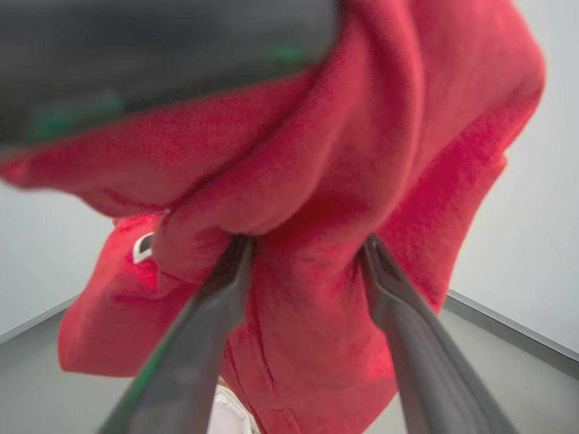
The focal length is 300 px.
[request] Tell me the distance between the camera and point (523, 263).
[reply] I'd estimate 558 millimetres.
[request] Estimate the distance between the camera and point (374, 283).
[reply] That's 87 millimetres.
[request] At what distance from the camera does point (94, 238) appear?
[reply] Looks like 569 millimetres.
[request] At what distance from the camera does point (216, 52) appear?
[reply] The camera is 61 millimetres from point (216, 52).
[request] How far away does point (512, 341) sit from the point where this was shot?
[reply] It's 661 millimetres away.
